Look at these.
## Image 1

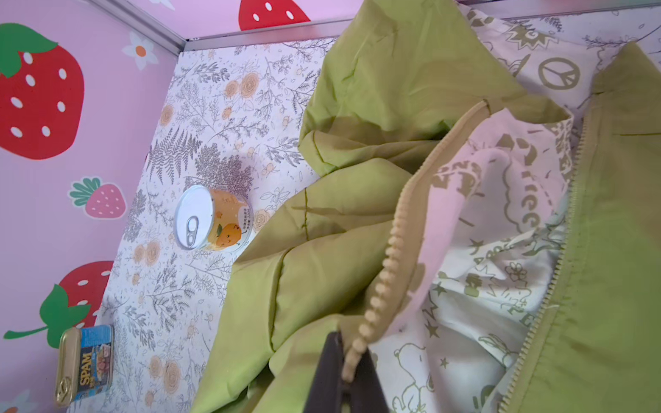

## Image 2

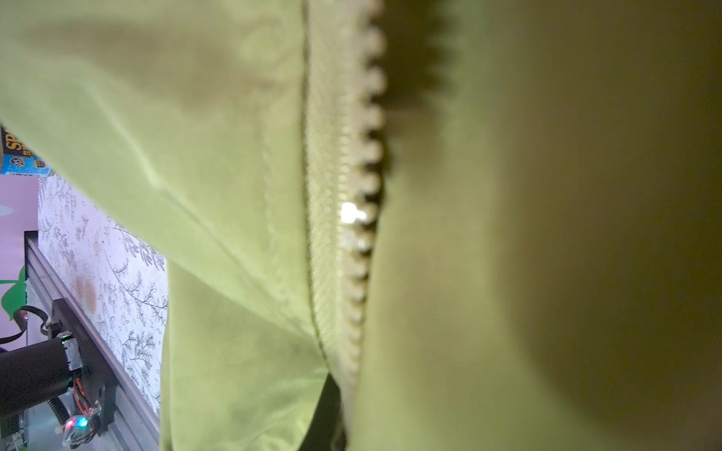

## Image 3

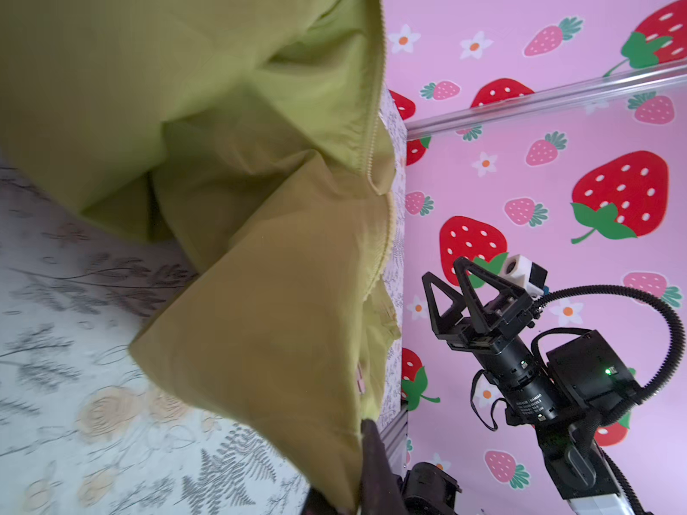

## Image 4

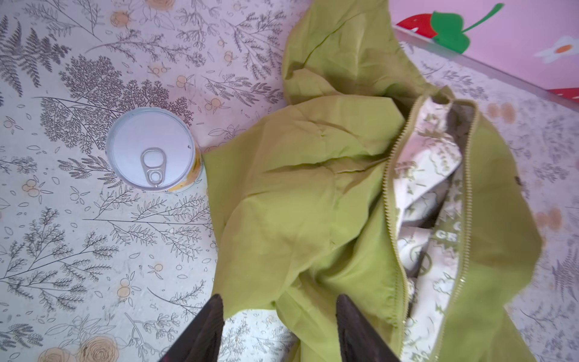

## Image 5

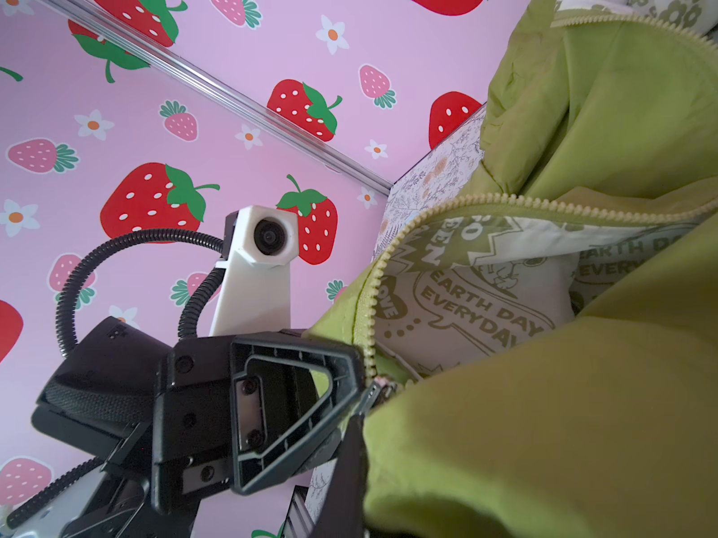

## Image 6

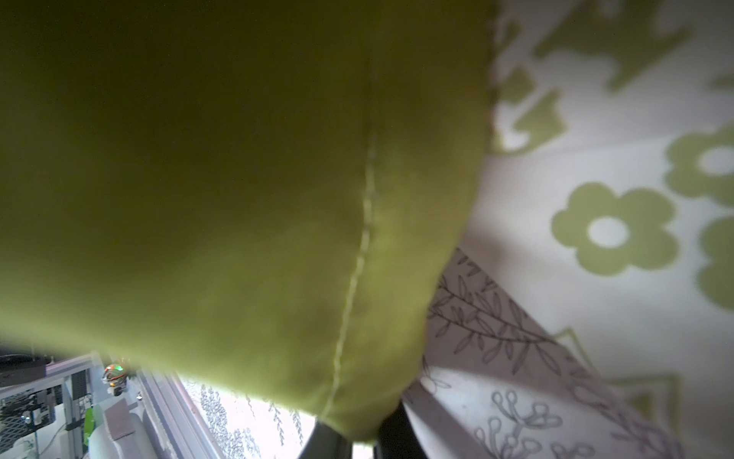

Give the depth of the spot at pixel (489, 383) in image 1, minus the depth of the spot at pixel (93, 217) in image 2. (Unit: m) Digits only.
-0.075
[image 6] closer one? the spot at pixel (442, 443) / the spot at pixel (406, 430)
spot at pixel (406, 430)
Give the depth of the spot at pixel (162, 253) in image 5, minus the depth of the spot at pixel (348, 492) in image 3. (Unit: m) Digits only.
0.578
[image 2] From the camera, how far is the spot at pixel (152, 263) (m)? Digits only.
0.221
